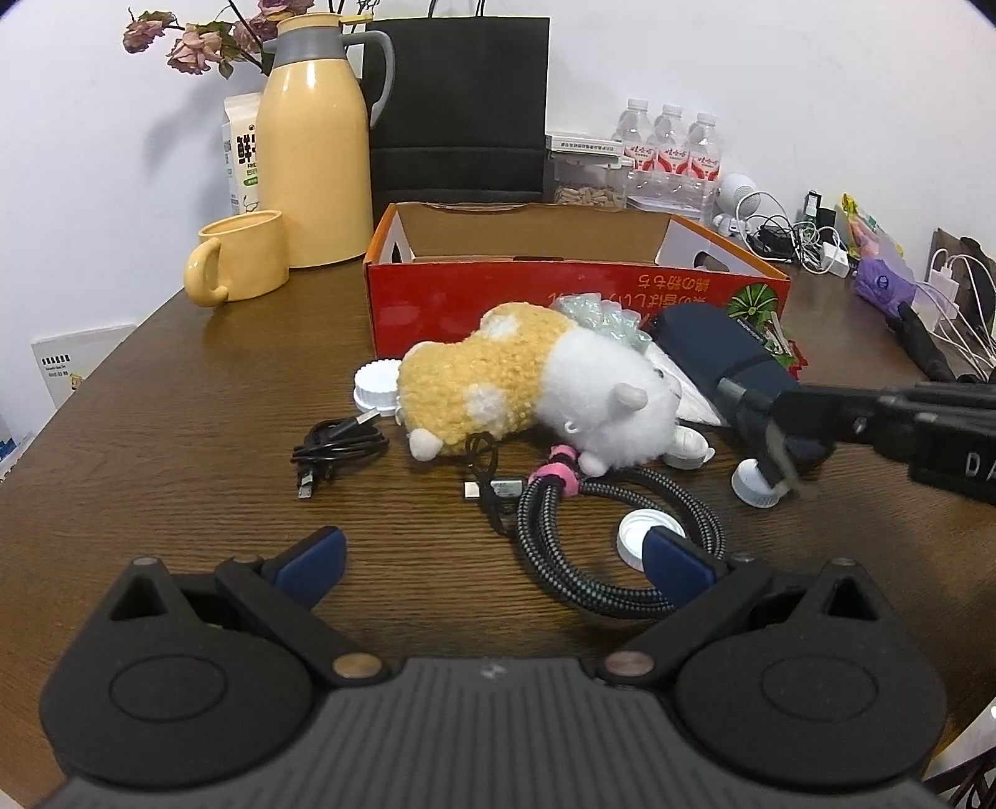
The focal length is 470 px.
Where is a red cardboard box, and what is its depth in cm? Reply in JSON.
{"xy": [441, 265], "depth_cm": 27.6}
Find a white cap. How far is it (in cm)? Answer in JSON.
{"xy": [627, 534], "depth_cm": 18.7}
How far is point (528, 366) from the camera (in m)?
0.217
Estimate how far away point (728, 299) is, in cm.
31.4
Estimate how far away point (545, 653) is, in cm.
15.1
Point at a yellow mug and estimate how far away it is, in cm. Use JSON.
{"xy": [240, 257], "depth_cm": 39.3}
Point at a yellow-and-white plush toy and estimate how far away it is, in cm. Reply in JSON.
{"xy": [530, 366], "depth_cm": 21.7}
